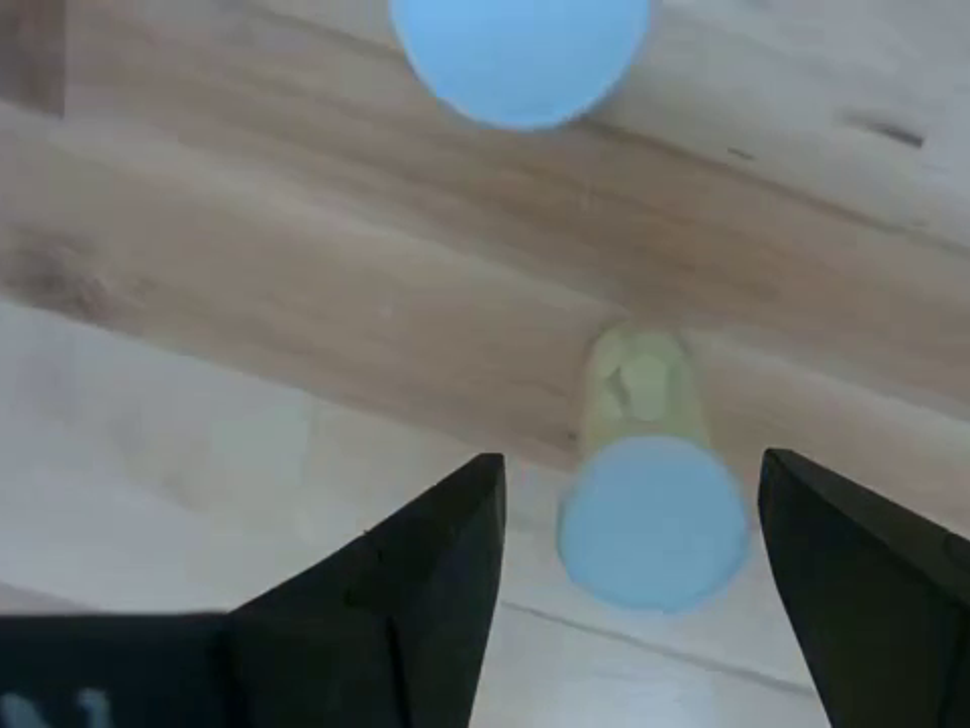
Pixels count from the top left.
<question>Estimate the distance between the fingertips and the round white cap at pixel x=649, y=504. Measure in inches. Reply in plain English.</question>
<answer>Distance from the claw tips to the round white cap at pixel x=649, y=504 is estimated at 1.0 inches.</answer>
